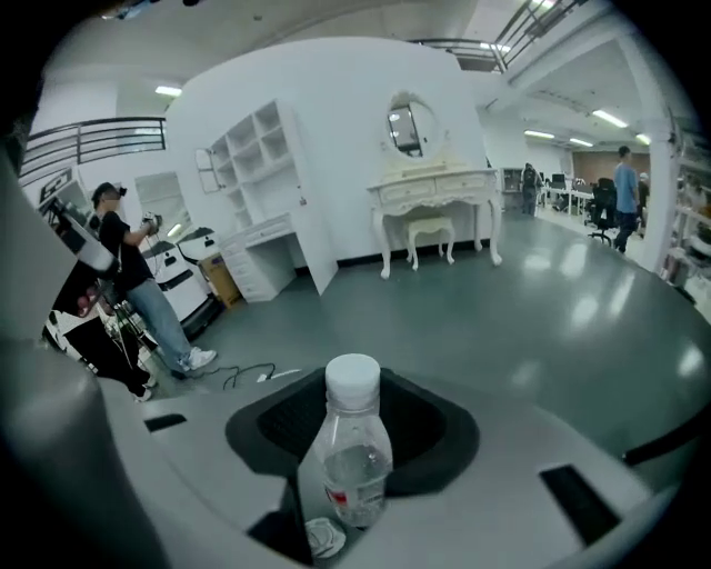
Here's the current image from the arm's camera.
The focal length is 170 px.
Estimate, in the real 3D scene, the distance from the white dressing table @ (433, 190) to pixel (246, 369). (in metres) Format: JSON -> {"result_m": 1.70}
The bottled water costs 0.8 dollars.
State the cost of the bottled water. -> 0.8 dollars
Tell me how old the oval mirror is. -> Can't tell from the photo
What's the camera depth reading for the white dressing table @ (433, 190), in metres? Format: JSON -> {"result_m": 1.01}
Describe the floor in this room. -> Smooth, shiny, grey-green floor
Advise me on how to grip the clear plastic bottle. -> Gently, around its body, without squeezing
